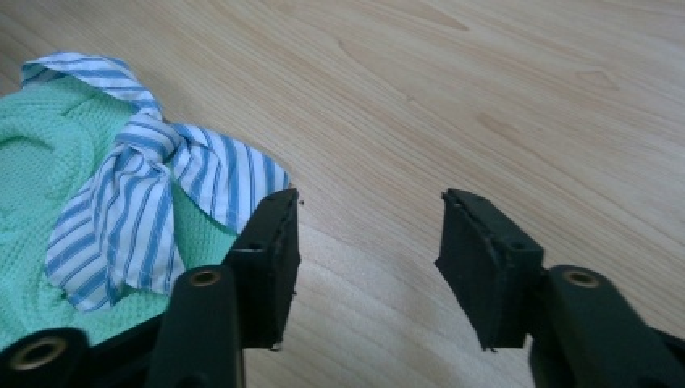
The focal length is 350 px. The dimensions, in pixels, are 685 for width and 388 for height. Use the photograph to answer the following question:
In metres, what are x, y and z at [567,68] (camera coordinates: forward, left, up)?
(0.185, -0.120, 0.066)

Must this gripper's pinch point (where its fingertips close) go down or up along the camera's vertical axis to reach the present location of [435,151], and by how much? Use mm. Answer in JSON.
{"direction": "up", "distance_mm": 27}

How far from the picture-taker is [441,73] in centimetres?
18.7

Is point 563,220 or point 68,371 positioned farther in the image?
point 563,220

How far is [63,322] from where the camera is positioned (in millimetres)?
134

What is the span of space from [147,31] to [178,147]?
0.105 m

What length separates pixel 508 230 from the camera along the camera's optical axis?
0.075 m

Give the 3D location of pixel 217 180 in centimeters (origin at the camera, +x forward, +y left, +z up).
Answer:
(15.3, 5.4, 0.6)

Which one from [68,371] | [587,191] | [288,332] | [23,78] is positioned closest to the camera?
[68,371]

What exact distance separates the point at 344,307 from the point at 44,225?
13.7cm

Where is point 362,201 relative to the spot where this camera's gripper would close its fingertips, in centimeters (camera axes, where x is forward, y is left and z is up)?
(4.4, 0.0, 0.3)

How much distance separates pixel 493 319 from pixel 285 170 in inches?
4.43

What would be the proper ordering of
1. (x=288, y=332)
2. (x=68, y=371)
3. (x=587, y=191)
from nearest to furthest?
(x=68, y=371) → (x=288, y=332) → (x=587, y=191)

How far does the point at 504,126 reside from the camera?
0.171 m

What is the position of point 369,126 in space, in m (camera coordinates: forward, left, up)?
(0.174, -0.013, 0.033)

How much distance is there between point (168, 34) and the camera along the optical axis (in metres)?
0.211

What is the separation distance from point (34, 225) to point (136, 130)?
63 mm

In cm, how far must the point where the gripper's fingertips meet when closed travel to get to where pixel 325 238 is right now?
4.2

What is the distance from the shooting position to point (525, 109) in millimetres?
175

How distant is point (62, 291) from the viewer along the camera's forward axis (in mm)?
138

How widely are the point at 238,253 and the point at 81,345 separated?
0.092ft

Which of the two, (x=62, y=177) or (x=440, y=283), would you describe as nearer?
(x=440, y=283)

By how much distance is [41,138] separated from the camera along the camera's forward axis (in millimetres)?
173

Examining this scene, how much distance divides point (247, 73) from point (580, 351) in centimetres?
18.9

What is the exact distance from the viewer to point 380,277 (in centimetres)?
14.1

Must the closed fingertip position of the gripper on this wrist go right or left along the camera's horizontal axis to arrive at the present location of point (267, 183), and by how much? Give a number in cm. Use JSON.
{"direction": "left", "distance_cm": 4.2}

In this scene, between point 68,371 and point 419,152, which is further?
point 419,152
